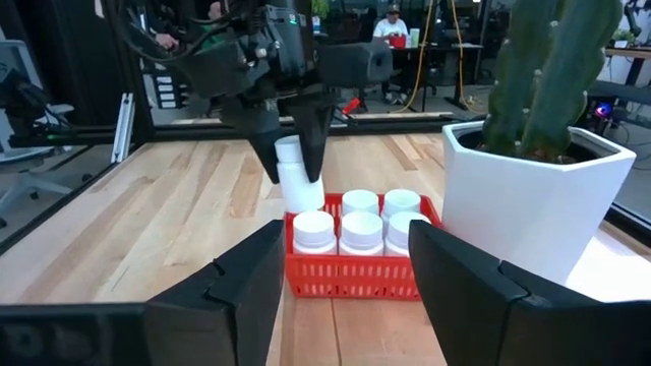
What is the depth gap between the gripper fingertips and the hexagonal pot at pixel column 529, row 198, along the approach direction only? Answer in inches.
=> 5.1 inches
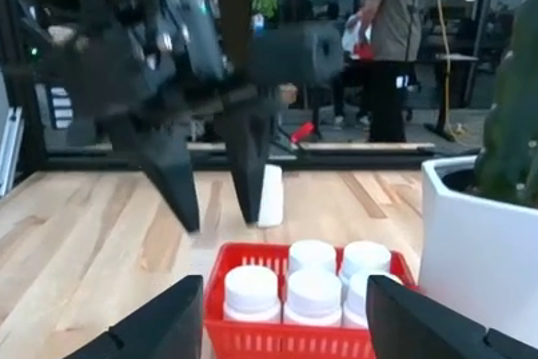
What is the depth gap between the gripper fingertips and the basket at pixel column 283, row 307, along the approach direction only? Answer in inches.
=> 6.3 inches
